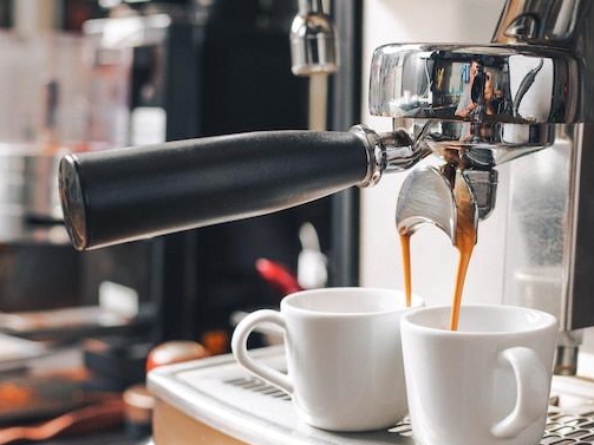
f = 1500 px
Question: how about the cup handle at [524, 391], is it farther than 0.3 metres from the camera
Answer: yep

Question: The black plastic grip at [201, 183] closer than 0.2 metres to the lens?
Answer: nope

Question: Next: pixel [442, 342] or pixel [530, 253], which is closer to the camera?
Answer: pixel [442, 342]

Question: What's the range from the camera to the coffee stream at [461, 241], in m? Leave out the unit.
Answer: 0.634

